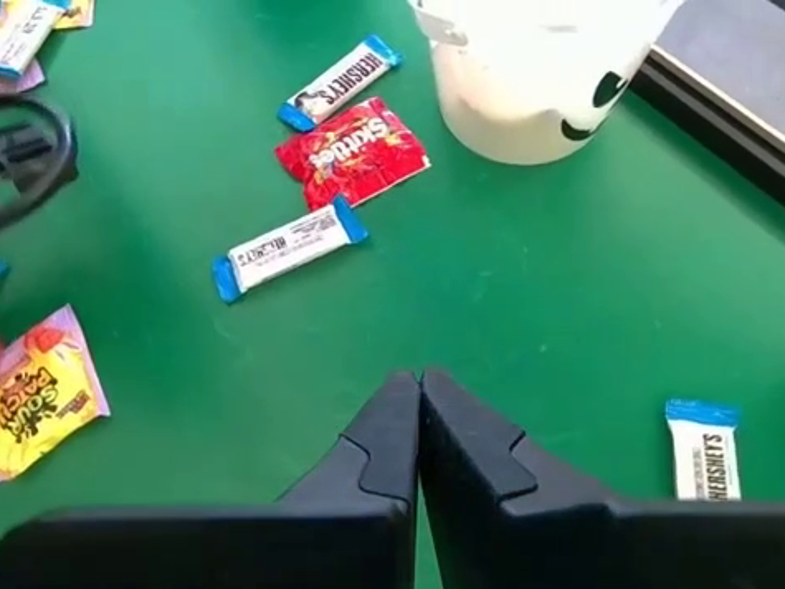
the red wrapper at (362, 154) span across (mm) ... 77
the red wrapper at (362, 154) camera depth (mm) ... 350
